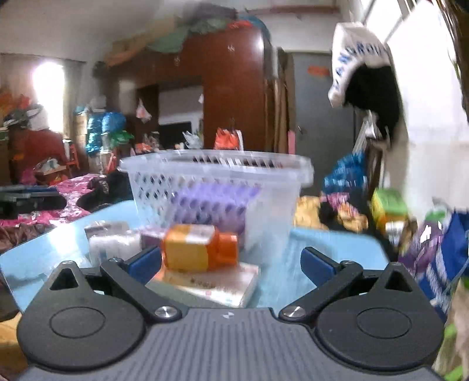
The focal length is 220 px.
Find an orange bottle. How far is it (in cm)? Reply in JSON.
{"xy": [189, 248], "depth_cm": 20.7}
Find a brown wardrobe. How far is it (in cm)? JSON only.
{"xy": [230, 62], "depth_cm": 225.3}
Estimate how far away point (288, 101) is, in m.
2.54
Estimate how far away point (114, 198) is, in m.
1.14
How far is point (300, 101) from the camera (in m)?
2.38
